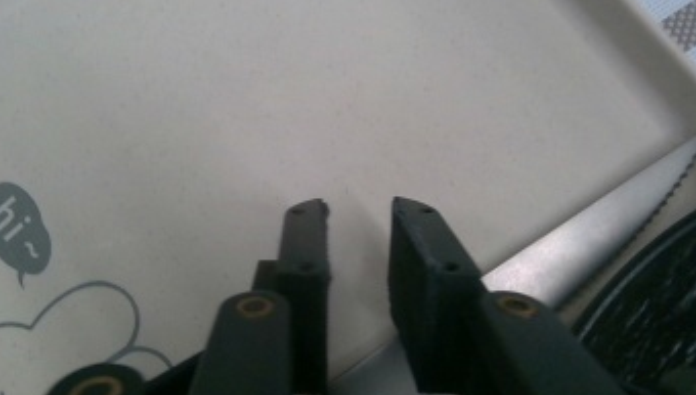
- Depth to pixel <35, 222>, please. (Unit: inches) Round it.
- about 5 in
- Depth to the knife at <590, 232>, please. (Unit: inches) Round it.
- about 5 in
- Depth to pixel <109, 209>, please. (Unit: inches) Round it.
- about 5 in
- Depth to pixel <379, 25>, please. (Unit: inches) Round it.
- about 6 in
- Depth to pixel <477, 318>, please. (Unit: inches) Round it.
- about 3 in
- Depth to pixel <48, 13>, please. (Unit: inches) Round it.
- about 6 in
